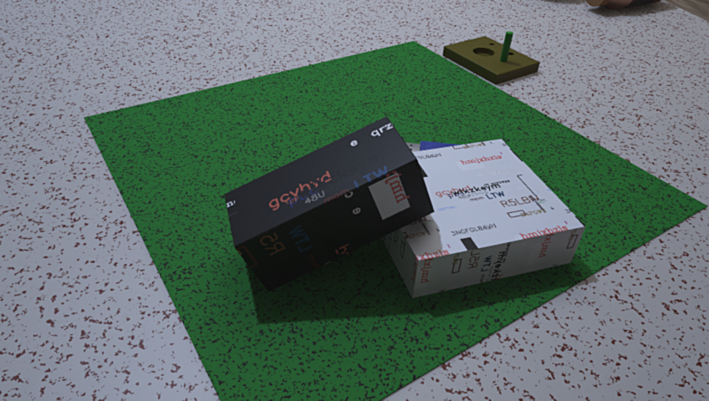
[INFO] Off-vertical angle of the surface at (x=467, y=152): 90 deg
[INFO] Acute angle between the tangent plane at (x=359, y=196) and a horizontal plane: 90 deg
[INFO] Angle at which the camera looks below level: 39 deg
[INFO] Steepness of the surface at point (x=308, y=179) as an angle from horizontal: 21 deg
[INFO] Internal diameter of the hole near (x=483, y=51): 0.021 metres
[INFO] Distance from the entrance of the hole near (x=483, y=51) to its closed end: 0.005 metres
